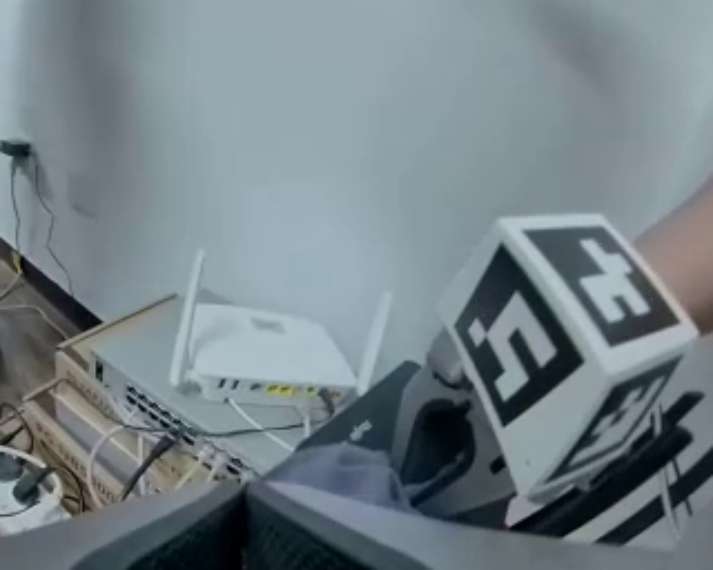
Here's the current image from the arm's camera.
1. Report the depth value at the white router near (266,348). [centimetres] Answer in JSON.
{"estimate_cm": 33.0}
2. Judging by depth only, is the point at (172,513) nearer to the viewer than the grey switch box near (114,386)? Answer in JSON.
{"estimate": true}
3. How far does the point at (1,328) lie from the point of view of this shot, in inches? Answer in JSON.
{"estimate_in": 20.1}
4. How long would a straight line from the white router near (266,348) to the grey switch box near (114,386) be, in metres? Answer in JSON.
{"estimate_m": 0.160}
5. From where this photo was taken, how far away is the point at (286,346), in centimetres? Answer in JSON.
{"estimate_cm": 35.2}
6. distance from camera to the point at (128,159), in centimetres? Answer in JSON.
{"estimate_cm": 47.6}
